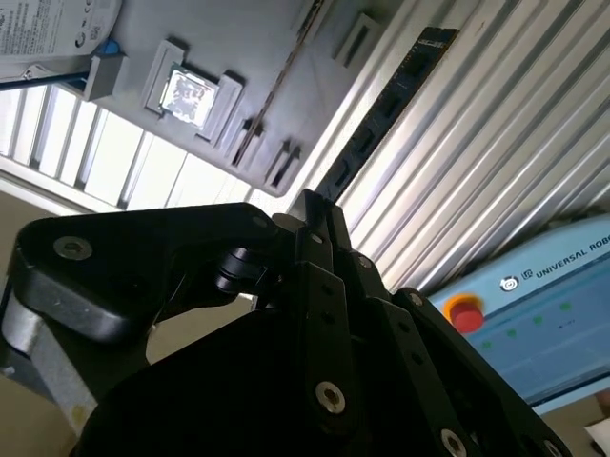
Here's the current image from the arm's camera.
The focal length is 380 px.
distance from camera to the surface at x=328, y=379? Roughly 6.5 centimeters.
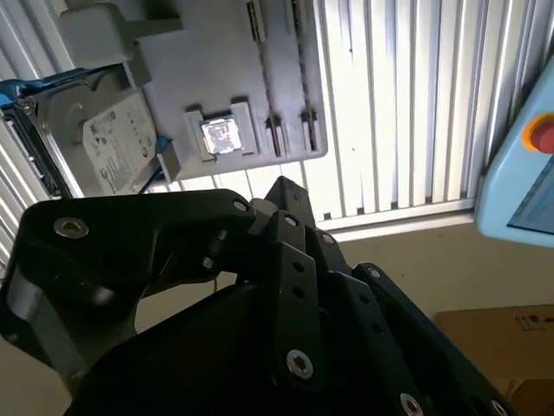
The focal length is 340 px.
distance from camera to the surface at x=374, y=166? Roughly 38.0 centimeters.
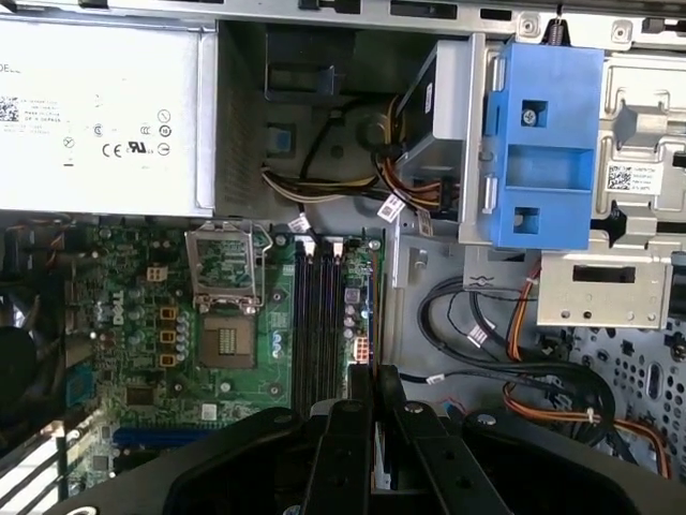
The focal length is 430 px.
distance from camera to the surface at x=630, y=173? Roughly 18.3 centimeters.
